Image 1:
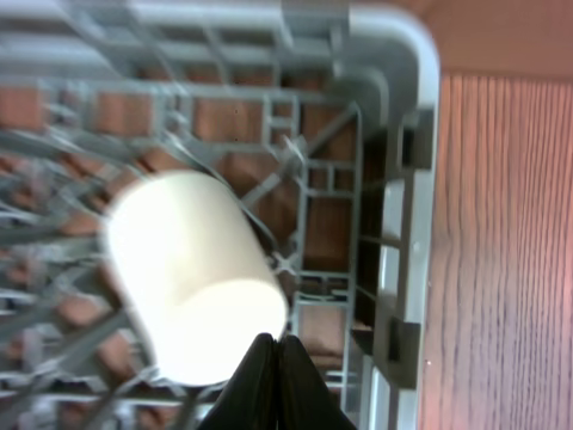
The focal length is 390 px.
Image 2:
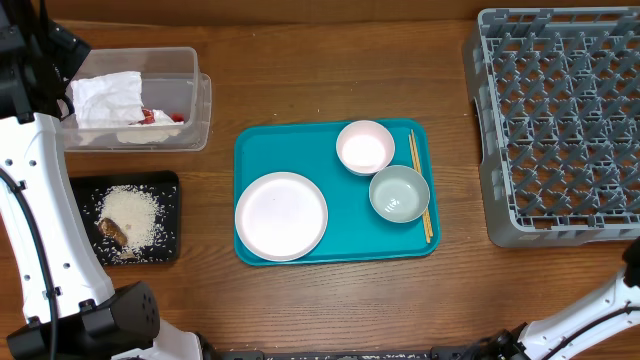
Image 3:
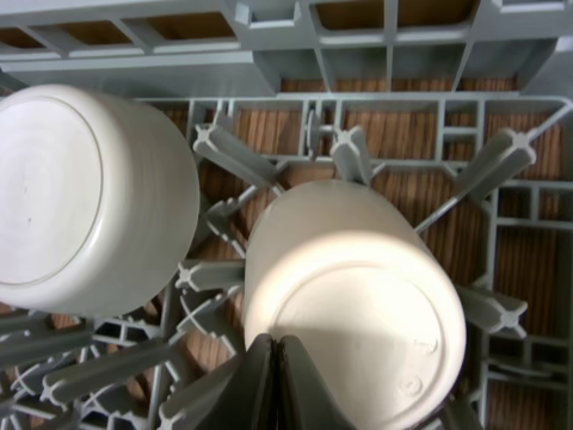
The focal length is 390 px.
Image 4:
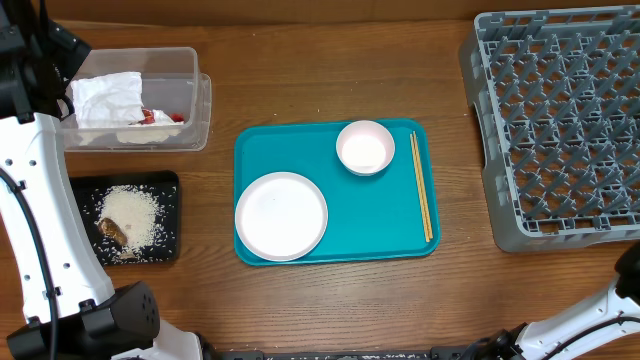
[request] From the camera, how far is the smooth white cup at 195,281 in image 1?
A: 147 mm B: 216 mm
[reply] A: 147 mm
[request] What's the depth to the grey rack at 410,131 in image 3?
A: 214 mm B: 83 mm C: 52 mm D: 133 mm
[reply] A: 214 mm
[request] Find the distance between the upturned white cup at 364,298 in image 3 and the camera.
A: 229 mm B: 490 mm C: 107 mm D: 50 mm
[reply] C: 107 mm
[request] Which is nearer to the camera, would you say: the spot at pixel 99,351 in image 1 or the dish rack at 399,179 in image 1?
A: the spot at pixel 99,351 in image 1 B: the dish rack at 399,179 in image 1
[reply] B: the dish rack at 399,179 in image 1
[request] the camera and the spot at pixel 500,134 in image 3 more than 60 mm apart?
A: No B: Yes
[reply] B: Yes
